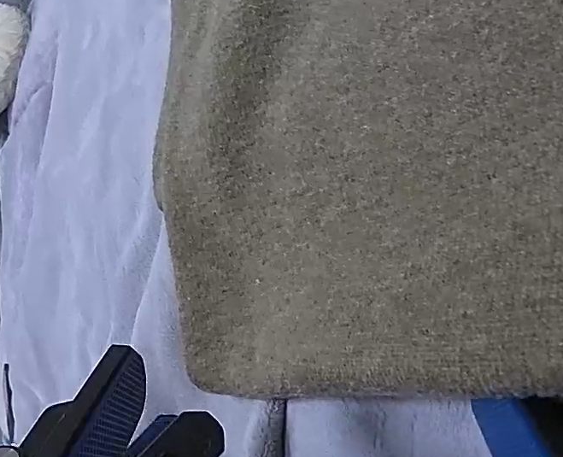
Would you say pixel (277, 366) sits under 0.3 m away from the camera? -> Yes.
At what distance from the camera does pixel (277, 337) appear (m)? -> 0.164 m.
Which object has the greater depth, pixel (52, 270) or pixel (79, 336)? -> Pixel (52, 270).
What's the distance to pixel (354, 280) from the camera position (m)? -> 0.139 m.
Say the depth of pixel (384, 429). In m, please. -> 0.134 m.
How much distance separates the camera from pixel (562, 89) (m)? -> 0.091 m.
